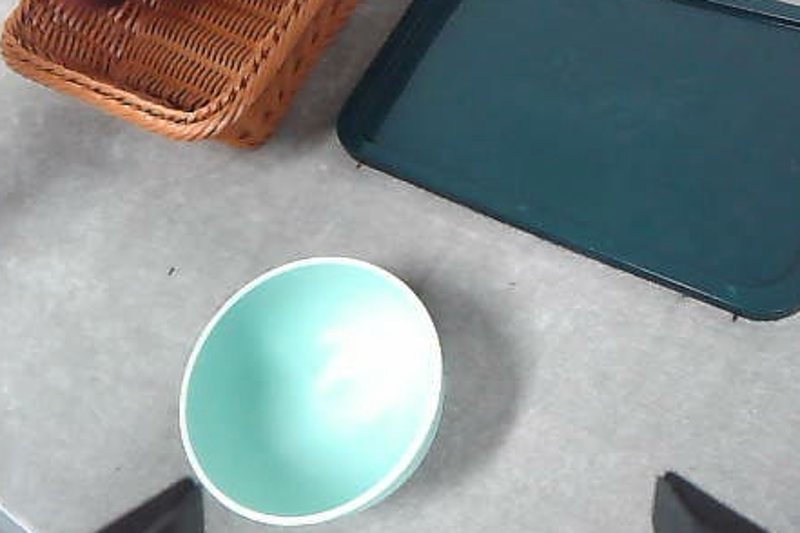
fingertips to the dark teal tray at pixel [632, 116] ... 13 inches
